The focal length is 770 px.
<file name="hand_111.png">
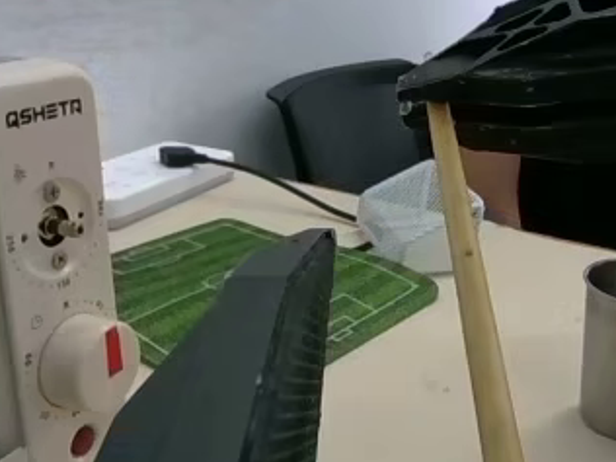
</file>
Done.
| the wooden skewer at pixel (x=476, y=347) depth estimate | 0.107 m |
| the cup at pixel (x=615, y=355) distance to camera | 0.376 m |
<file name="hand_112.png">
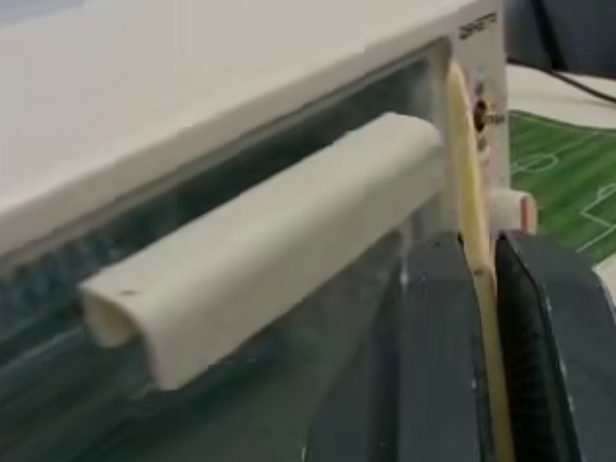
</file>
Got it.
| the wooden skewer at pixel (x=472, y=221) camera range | 0.100 m |
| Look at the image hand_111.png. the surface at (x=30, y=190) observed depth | 0.285 m |
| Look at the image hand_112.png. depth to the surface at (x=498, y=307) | 0.083 m |
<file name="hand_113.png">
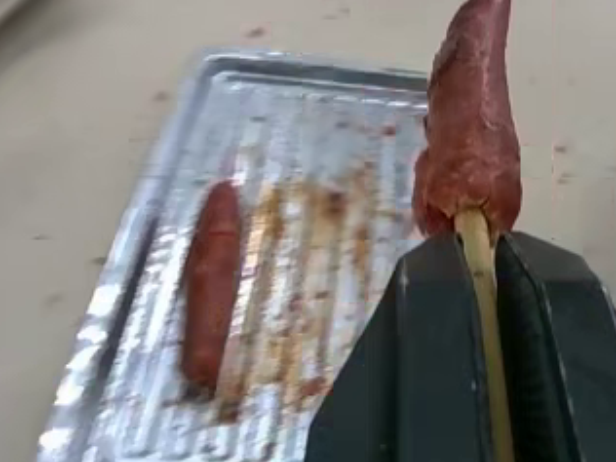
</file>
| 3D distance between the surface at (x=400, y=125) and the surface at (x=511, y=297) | 0.268 m |
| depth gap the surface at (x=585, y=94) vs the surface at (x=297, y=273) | 0.077 m |
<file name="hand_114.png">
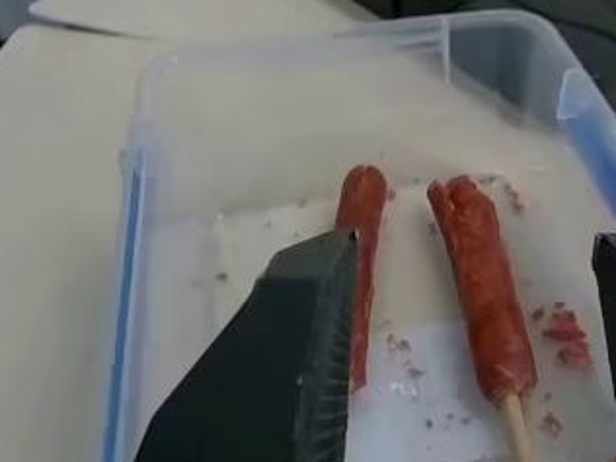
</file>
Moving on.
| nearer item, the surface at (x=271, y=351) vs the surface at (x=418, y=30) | The surface at (x=271, y=351) |
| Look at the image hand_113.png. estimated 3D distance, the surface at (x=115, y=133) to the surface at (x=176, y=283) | 0.100 m |
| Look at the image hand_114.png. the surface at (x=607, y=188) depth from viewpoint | 0.221 m |
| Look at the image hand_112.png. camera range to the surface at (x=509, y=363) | 0.076 m |
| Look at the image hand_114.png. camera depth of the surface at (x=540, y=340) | 0.230 m |
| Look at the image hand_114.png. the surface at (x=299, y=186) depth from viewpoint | 0.303 m |
